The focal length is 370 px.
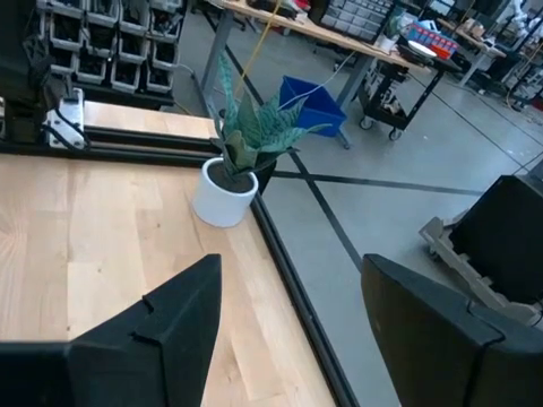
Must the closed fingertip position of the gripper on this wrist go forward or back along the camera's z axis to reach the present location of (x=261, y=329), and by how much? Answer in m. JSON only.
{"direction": "forward", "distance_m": 0.382}

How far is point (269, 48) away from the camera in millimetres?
4086

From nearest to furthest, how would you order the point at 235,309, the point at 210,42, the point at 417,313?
1. the point at 417,313
2. the point at 235,309
3. the point at 210,42

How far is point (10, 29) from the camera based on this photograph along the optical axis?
0.435 m

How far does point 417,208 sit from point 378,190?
0.323m

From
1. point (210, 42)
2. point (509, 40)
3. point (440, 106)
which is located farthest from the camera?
point (509, 40)

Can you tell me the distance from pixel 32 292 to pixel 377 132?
3.441 m

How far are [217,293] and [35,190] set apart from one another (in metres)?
0.529

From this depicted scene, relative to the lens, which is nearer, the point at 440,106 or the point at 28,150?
the point at 28,150

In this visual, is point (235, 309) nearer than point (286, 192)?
Yes

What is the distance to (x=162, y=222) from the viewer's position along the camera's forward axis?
562 millimetres

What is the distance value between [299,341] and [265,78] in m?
3.158

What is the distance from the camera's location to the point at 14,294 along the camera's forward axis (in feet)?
1.301

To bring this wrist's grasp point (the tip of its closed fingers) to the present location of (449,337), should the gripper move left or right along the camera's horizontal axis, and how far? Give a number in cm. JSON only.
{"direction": "right", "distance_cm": 2.6}

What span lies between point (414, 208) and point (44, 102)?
2.579m

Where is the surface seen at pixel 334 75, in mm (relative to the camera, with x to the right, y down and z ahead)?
(639, -1315, 3780)

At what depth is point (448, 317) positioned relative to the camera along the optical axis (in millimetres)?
68

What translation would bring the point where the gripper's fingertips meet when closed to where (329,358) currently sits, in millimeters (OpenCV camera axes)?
(71, 186, 374)

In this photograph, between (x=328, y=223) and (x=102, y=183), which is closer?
(x=102, y=183)

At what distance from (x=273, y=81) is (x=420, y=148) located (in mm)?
1565

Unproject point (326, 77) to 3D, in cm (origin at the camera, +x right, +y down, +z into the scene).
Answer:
(59.3, -137.5, 402.1)

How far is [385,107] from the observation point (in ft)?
11.344

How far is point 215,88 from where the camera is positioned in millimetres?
2845

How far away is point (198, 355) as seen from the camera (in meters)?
0.079

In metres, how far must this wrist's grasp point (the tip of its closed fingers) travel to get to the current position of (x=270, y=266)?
0.480

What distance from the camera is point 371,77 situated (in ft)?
11.428

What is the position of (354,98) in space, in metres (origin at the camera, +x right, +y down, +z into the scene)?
(0.832, -1.053, 3.725)
